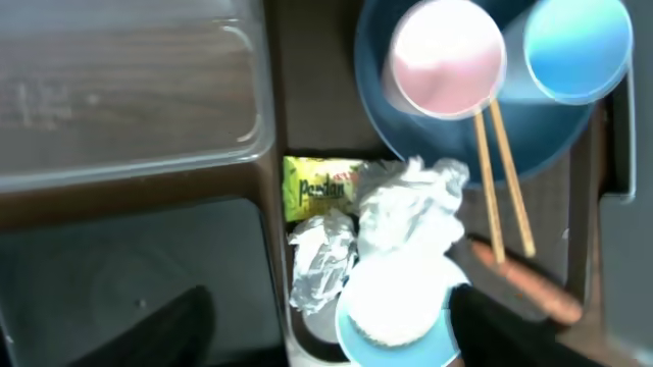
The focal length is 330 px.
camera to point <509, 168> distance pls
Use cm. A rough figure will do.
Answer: 26 cm
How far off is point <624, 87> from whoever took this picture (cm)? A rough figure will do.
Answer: 29 cm
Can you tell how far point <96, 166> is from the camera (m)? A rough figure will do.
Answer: 0.29 m
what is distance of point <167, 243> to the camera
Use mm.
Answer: 303 mm
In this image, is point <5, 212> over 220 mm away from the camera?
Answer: yes
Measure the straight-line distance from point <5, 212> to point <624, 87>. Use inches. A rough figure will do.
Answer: 22 in
